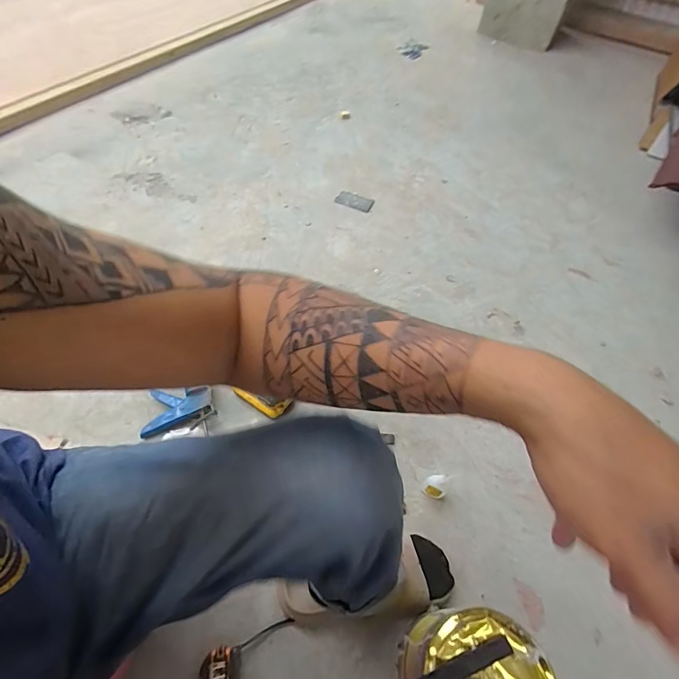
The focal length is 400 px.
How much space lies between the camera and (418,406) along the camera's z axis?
0.837 ft

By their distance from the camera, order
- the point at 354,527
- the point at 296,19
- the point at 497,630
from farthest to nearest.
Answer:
the point at 296,19 > the point at 497,630 > the point at 354,527

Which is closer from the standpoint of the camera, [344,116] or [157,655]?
[157,655]

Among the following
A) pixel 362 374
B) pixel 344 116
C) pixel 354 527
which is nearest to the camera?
pixel 362 374

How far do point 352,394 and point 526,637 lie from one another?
18.83 inches

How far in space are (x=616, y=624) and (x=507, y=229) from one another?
1.020 meters

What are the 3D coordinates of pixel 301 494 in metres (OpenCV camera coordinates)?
(-0.028, 0.117, 0.302)

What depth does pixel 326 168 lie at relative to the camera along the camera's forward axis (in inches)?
56.16

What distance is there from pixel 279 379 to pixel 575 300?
1.122 metres

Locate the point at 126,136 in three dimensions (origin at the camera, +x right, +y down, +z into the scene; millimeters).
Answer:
(-742, -707, 1391)

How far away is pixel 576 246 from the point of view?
126.4 cm

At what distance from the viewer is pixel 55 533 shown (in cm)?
33.4

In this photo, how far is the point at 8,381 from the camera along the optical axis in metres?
0.196

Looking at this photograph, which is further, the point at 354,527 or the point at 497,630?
the point at 497,630

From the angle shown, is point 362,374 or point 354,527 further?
point 354,527

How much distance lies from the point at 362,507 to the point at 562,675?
2.136 ft

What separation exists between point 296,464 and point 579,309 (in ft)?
3.587

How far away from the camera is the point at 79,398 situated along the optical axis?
834 millimetres

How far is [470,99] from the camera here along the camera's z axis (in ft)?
5.979

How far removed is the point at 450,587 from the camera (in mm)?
684

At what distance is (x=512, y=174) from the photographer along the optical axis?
1483 millimetres

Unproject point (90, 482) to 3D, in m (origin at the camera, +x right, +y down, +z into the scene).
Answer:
(-0.219, 0.126, 0.352)

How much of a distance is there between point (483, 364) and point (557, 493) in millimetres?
72
